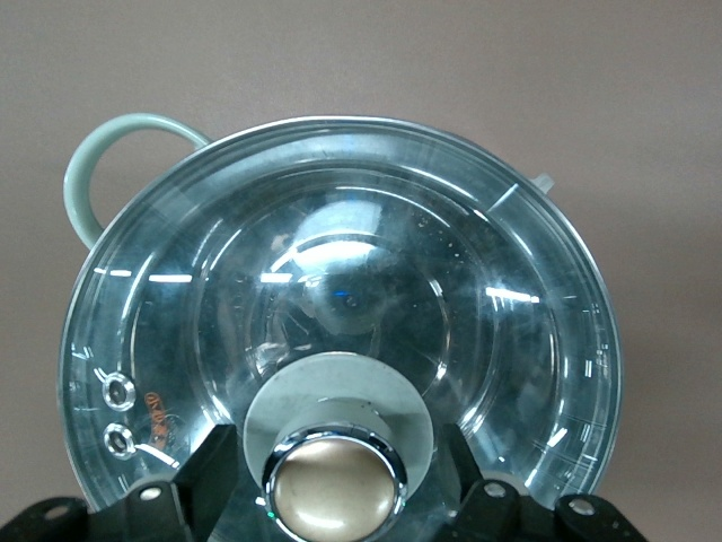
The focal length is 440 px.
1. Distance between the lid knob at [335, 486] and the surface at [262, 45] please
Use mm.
276
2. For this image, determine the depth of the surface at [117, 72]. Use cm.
29.1
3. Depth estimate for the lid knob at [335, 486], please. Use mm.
132
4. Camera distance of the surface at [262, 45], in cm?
29.0
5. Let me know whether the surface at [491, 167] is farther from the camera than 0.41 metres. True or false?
False.
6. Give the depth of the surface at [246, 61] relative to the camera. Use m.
0.292
